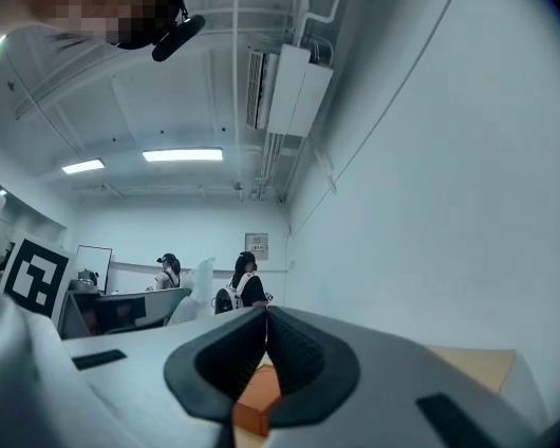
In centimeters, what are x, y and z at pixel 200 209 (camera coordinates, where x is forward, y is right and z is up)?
(312.6, -168.3, 30.6)

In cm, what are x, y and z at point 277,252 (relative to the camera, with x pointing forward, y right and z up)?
(316.2, -4.9, -56.1)

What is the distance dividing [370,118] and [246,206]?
2770 mm

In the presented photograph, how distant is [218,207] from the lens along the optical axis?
323.1 cm

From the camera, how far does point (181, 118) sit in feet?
6.359

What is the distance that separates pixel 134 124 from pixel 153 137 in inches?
16.04

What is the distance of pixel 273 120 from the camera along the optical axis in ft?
5.501

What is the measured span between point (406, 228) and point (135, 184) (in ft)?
14.144

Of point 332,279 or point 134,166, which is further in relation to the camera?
point 134,166

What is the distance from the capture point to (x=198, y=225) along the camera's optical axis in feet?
9.840

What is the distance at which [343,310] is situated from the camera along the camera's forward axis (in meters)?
1.362

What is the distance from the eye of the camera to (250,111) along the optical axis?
1.616 m

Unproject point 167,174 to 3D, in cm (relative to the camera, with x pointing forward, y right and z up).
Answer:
(280.8, -234.1, 104.7)

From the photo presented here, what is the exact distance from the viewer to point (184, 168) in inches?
107.39

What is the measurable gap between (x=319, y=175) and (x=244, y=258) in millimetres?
1401

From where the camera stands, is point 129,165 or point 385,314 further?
point 129,165

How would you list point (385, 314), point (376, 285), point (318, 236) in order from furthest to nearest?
point (318, 236) > point (376, 285) > point (385, 314)

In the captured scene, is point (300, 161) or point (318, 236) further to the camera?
point (300, 161)

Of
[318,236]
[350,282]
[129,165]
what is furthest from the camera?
[129,165]

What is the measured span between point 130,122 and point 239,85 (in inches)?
73.83

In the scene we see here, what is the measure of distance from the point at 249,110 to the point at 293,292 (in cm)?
293.2

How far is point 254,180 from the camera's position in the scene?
10.192 ft

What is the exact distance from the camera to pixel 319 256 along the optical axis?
196.7 cm
